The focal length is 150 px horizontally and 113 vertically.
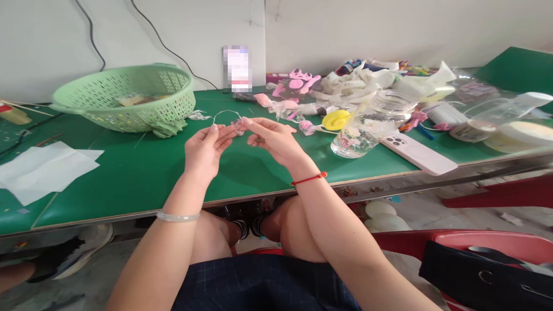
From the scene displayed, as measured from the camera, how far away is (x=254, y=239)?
846 mm

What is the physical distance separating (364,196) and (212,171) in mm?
1146

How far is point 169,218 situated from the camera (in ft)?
0.652

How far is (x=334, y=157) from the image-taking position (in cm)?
37.4

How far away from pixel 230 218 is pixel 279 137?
59.9 cm

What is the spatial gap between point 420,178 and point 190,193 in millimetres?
1519

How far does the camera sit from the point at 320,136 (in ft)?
1.368

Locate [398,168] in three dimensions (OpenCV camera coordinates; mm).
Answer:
(277, 39, 379)

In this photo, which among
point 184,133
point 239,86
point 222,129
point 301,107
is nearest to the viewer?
point 222,129

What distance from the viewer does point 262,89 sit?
58.3cm

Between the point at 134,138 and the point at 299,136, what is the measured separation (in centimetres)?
42.6

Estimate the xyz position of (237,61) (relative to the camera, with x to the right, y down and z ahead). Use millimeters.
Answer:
(-145, -463, 579)

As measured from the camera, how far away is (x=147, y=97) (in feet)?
1.507

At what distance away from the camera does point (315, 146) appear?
39.1cm

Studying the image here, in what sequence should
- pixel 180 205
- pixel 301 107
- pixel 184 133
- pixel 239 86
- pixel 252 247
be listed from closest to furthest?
pixel 180 205 → pixel 184 133 → pixel 301 107 → pixel 239 86 → pixel 252 247

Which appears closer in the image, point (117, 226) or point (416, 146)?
point (416, 146)

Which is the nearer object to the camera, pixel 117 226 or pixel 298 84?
pixel 298 84

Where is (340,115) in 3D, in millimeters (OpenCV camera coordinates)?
(151, -125, 390)

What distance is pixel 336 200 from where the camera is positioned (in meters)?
0.239

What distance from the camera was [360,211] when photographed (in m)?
1.014

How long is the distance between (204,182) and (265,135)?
138mm

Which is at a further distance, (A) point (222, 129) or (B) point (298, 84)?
(B) point (298, 84)

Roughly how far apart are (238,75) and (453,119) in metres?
0.679
